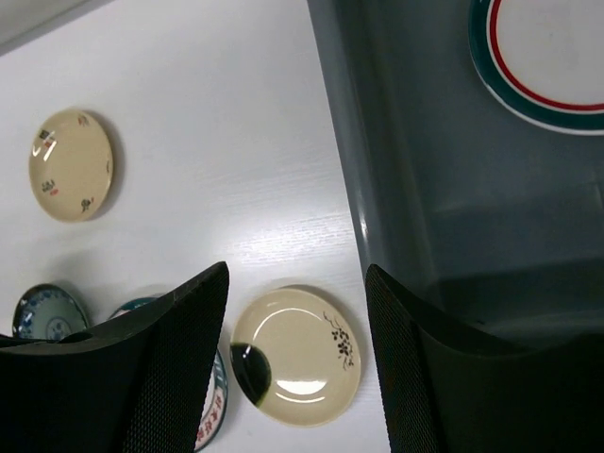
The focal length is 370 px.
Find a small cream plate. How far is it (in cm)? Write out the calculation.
Pixel: (70, 158)
Edge pixels: (71, 109), (71, 221)
Span in pixels = 221 - 109 = 112 px
Real span ≈ 15.0 cm
Depth = focal length · real span / span in pixels = 370 · 15.0 / 112 = 49.6 cm
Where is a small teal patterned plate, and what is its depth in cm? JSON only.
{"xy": [47, 313], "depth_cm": 53.0}
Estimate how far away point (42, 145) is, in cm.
51.4
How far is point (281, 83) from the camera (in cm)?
40.6
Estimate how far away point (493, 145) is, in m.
0.340
